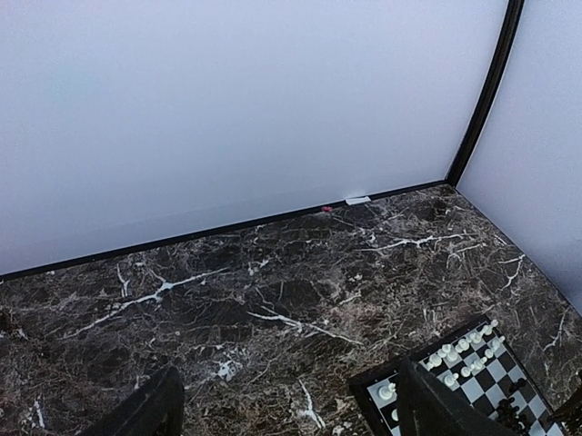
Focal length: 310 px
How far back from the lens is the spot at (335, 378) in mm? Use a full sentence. In camera coordinates, the spot at (335, 378) has a depth of 368mm.
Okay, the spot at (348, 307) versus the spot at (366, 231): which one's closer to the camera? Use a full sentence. Looking at the spot at (348, 307) and the spot at (366, 231), what sits nearer the lens is the spot at (348, 307).
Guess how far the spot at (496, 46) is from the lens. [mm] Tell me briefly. The spot at (496, 46) appears at a camera distance of 578mm.
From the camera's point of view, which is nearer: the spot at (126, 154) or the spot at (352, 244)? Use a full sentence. In the depth comparison of the spot at (126, 154) and the spot at (352, 244), the closer one is the spot at (126, 154).
